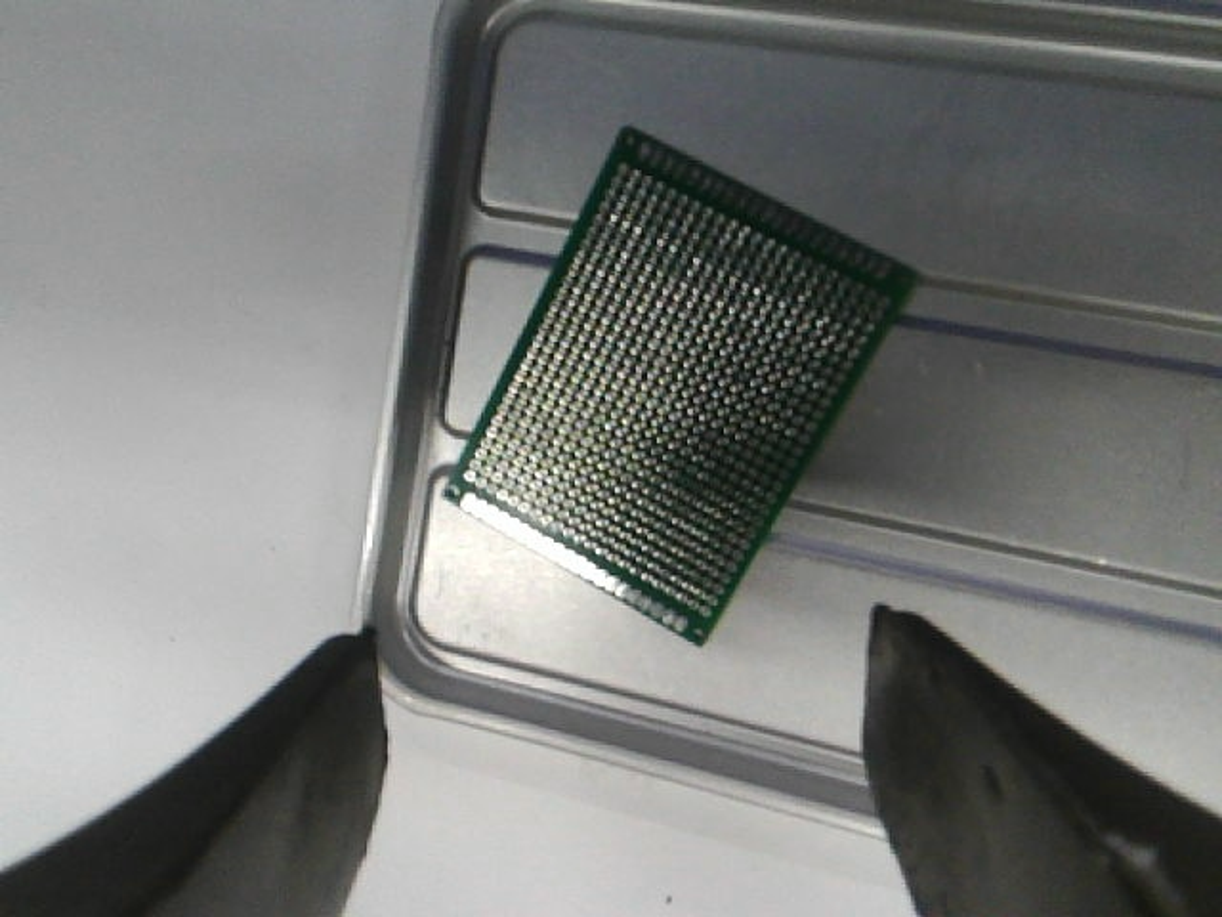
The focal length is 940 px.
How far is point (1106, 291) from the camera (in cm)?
16.2
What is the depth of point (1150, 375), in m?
0.162
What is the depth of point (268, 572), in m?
0.204
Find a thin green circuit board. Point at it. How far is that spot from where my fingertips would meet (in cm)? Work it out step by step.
Where the fingertips would meet: pixel (629, 695), depth: about 11.7 cm
Thin green circuit board: pixel (707, 325), depth: about 17.6 cm
Forward = object depth - fingertip depth = 17.6 - 11.7 = 5.9 cm
Right of the fingertips: about 1.6 cm
Down from the fingertips: about -5.3 cm
Distance = sqrt(forward^2 + right^2 + down^2) = sqrt(5.9^2 + 1.6^2 + (-5.3)^2) = 8.1 cm
